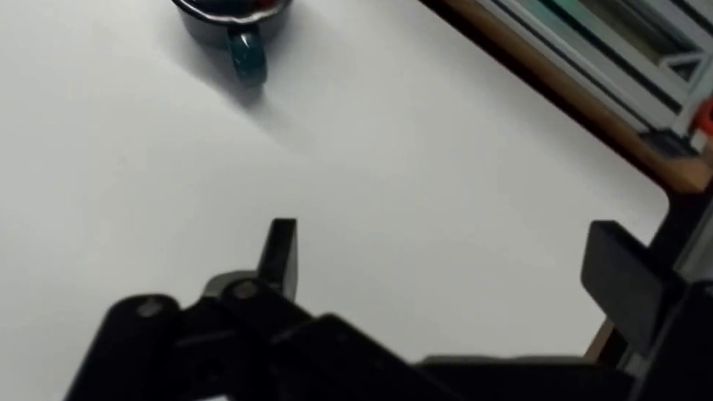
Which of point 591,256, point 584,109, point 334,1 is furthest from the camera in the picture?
point 584,109

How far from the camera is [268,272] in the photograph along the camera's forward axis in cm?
12.6

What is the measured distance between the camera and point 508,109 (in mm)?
494

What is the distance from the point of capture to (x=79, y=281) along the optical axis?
0.43 m

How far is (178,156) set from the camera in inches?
17.39

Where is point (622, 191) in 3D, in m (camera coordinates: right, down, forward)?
(0.251, -0.009, 0.517)

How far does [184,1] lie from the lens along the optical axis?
35.7 centimetres

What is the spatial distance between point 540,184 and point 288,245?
16.11 inches

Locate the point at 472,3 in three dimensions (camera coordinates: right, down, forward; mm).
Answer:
(100, -171, 462)

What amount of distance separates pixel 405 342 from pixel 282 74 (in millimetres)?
259

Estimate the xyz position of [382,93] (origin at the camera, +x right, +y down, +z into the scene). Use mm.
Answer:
(23, -95, 472)

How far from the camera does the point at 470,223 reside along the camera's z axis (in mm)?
490

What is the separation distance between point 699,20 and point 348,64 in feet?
1.01

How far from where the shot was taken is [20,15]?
1.367ft

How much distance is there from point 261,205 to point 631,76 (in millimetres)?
338

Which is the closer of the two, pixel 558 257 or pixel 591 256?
pixel 591 256

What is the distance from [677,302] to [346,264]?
36.2cm

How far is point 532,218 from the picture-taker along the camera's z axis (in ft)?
1.64

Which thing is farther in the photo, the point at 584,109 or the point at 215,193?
the point at 584,109

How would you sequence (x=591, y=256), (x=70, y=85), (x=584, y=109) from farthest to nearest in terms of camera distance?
(x=584, y=109) → (x=70, y=85) → (x=591, y=256)

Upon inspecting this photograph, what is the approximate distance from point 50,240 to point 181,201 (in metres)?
0.11

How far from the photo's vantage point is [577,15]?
0.45 m

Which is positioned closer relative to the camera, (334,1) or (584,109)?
(334,1)
